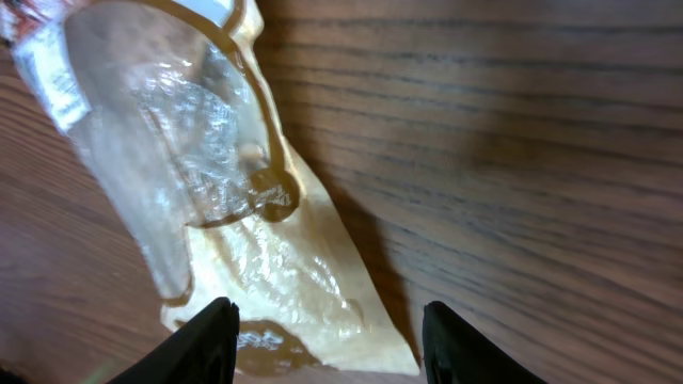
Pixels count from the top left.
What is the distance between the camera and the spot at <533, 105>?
10.9 cm.
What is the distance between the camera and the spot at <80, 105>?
13.9 cm.
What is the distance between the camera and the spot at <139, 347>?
26.3 cm.
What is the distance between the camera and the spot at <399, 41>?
11.7 cm.
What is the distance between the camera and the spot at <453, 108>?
11.9 cm.
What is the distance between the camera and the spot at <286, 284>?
13.7 cm.
